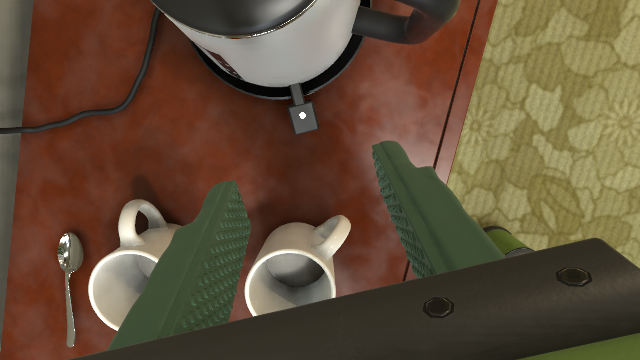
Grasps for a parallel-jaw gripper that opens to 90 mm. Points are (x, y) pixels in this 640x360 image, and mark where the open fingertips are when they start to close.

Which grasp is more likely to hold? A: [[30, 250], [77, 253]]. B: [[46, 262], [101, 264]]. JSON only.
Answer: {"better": "B", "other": "slips"}

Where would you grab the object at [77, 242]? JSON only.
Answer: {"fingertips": [[60, 280], [85, 281]]}

